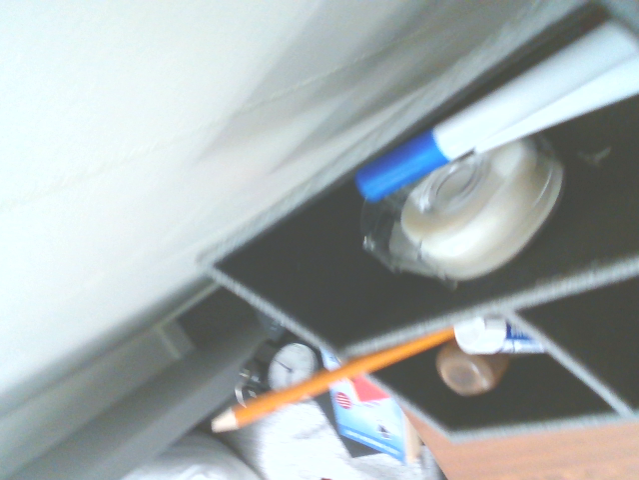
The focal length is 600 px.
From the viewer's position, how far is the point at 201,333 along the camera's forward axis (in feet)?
5.747

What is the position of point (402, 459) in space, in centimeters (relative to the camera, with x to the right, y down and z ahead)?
(11.4, 31.3, 85.0)

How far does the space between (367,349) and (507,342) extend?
0.055 m

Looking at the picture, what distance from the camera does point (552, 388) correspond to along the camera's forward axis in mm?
265

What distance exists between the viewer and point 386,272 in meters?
0.277

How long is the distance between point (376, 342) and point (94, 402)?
159.9 centimetres

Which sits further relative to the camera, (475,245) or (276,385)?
(276,385)

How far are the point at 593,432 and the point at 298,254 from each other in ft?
0.609

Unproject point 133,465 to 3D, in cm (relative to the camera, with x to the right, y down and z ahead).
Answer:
(-25.3, 31.1, 82.4)

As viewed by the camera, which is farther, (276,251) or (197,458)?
(197,458)

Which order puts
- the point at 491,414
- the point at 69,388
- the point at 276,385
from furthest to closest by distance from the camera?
1. the point at 69,388
2. the point at 276,385
3. the point at 491,414

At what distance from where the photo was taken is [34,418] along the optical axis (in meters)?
1.546

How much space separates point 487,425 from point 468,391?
0.026m

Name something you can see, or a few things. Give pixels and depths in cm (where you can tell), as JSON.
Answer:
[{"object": "marker", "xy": [479, 124]}, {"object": "holder", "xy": [329, 315], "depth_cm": 25.6}, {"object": "orange pencil", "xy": [329, 378], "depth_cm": 24.7}]

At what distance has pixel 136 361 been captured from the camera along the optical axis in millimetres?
1737

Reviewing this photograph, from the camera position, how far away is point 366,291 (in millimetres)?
269

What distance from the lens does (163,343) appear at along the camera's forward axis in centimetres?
178.2

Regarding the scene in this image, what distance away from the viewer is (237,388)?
33.31 inches
